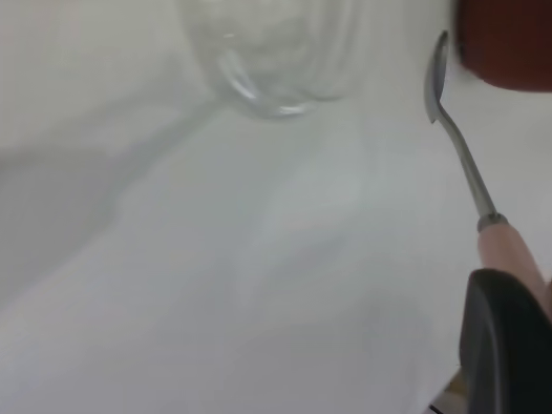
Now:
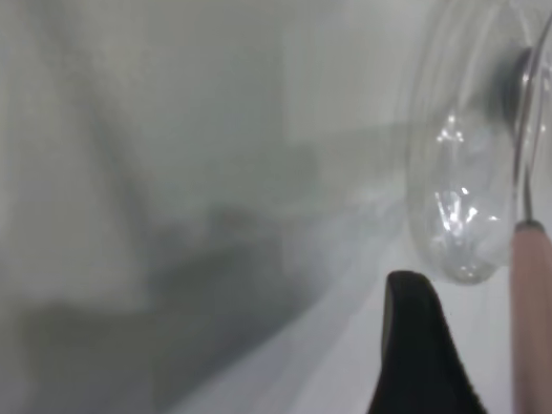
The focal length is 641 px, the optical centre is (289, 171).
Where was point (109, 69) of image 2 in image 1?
out of view
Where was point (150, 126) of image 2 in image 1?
out of view
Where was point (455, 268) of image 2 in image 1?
[299, 120]
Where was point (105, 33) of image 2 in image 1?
out of view
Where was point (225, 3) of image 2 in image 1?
out of view
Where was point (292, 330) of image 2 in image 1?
[106, 128]
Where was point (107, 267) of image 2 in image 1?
out of view
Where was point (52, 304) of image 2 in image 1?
out of view
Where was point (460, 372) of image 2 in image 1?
on the gripper
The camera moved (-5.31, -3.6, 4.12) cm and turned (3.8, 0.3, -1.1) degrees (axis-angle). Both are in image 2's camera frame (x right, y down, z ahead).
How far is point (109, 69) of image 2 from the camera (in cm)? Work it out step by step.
Match in image 1: out of view, so can't triangulate
Depth by eye ≈ 9.2 cm
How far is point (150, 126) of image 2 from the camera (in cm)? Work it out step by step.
Match in image 1: out of view, so can't triangulate
Depth by eye ≈ 9.9 cm
